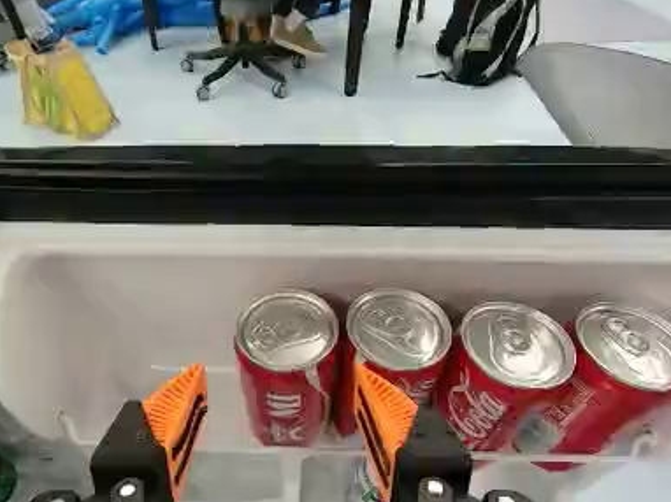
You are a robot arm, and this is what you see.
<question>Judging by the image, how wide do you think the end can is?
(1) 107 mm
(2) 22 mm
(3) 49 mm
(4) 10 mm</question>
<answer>3</answer>
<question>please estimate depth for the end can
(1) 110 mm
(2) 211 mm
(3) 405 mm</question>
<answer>2</answer>
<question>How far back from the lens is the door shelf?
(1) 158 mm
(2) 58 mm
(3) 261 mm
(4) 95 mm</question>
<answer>3</answer>
